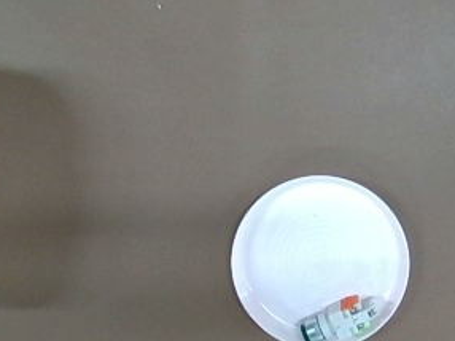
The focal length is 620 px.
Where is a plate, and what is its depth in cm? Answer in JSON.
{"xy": [318, 241], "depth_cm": 65.1}
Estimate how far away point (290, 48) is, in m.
0.627
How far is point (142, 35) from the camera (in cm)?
63.1
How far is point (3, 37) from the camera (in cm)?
63.7
